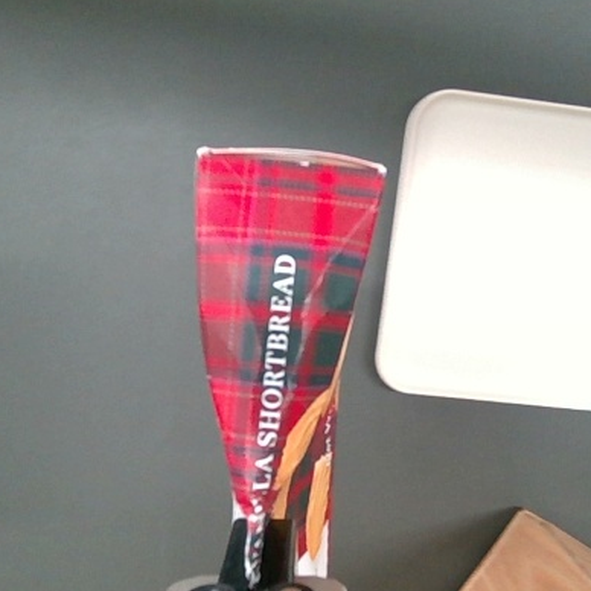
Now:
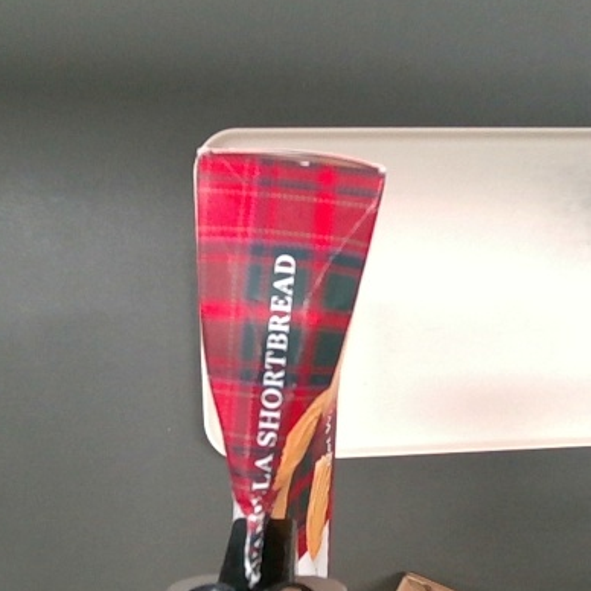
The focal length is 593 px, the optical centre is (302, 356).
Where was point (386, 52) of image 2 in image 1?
out of view
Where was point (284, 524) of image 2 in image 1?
on the gripper
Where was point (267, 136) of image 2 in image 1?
[476, 103]
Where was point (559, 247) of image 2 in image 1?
out of view
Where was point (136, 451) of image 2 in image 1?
hidden
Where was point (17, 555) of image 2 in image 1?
[192, 451]
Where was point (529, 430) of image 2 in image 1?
out of view
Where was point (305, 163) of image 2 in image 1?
moved
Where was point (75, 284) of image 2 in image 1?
hidden
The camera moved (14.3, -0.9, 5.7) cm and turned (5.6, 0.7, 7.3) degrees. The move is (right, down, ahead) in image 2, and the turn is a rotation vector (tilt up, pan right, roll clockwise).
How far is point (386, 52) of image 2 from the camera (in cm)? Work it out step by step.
Same point in image 1: out of view, so can't triangulate
Depth by eye ≈ 46.2 cm
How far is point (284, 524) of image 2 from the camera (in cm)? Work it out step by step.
Same point in image 1: it moves with the camera, so can't triangulate
Depth by eye ≈ 14.7 cm
